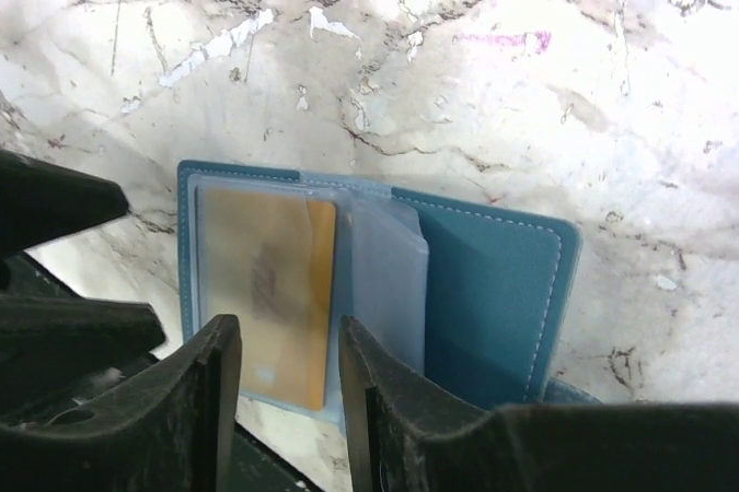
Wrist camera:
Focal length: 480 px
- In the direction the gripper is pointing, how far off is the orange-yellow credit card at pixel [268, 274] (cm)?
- 3.3 cm
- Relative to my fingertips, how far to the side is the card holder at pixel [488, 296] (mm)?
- 54 mm to the right
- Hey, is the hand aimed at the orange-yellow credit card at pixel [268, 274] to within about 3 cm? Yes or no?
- Yes
